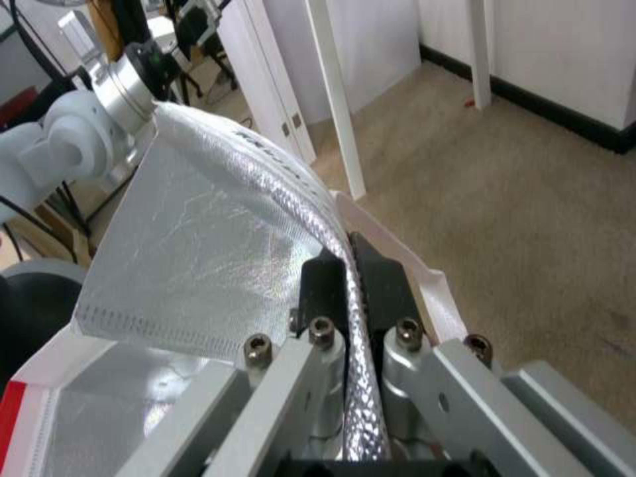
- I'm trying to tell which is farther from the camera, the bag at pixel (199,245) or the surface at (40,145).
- My answer is the surface at (40,145).
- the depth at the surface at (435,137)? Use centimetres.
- Depth: 119.8 centimetres.
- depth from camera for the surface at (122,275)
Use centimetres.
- Close to 18.7 centimetres.
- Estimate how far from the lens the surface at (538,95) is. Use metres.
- The depth is 1.025 metres.
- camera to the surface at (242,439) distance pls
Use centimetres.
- Depth: 6.3 centimetres.
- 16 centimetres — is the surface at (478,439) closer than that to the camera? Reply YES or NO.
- YES
